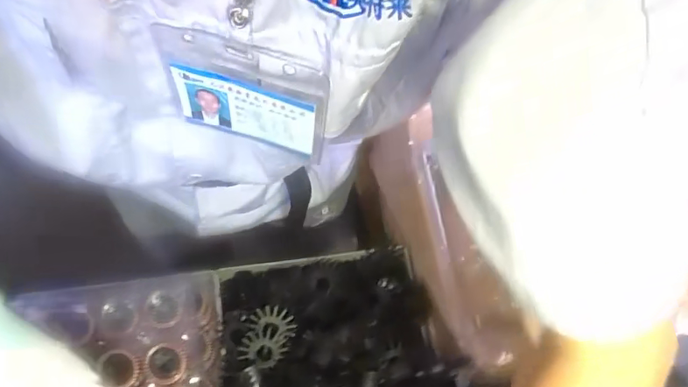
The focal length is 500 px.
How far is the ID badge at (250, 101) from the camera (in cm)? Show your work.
Edge pixels: (152, 35), (328, 94)
True span ~ 10.9 cm
Span in the image = sqrt((328 - 152)**2 + (94 - 35)**2) = 186 px
Distance from the camera = focal length * true span / span in the image = 500 * 10.9 / 186 = 29.3 cm
